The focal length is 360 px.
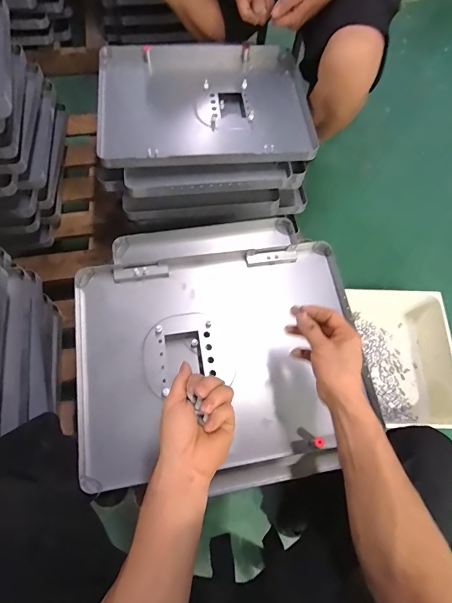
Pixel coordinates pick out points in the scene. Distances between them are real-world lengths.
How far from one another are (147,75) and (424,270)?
3.283 ft

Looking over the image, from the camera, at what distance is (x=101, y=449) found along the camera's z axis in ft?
1.795

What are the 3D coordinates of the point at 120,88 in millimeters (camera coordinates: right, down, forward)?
(-248, -501, 859)

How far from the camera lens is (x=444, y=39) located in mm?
1596

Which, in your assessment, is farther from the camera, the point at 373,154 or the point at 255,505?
the point at 373,154

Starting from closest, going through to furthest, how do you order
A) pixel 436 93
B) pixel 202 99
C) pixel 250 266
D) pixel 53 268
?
pixel 250 266 < pixel 202 99 < pixel 53 268 < pixel 436 93

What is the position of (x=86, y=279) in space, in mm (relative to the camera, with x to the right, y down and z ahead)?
(-244, -38, 636)

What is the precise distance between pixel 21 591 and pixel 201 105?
2.960 ft

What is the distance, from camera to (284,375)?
2.024 feet

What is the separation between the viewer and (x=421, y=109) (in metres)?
1.433

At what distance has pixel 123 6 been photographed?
1268 millimetres

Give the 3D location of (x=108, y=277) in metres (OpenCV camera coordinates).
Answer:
(-0.206, -0.043, 0.639)

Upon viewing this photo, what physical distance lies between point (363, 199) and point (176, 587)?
1.253 meters

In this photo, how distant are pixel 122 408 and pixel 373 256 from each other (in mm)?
952

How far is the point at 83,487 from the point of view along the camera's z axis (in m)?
0.521

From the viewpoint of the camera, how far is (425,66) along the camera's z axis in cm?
154.0

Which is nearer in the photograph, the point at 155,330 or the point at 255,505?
the point at 155,330

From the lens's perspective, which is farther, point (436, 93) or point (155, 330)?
point (436, 93)

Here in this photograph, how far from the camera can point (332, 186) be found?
127.2 cm

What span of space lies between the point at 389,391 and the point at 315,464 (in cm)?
51.6

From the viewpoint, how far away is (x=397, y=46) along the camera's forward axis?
156.6 cm

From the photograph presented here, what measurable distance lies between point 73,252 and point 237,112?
1.828 ft

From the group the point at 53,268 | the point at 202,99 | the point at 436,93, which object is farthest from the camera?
the point at 436,93
